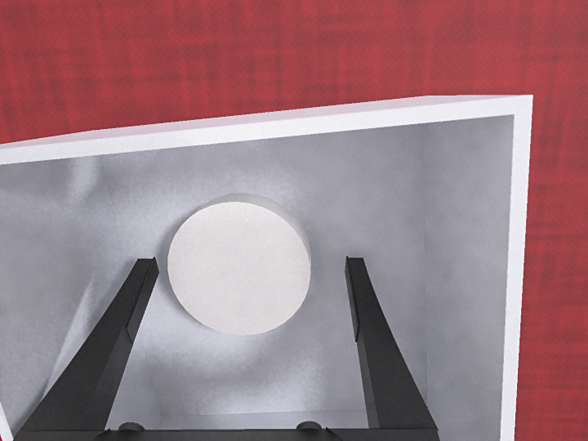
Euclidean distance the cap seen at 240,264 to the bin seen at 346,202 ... 0.041 m
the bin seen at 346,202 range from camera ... 0.141 m
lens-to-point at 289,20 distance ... 0.129 m
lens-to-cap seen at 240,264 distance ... 0.136 m
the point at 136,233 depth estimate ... 0.149 m
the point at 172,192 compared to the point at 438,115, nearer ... the point at 438,115
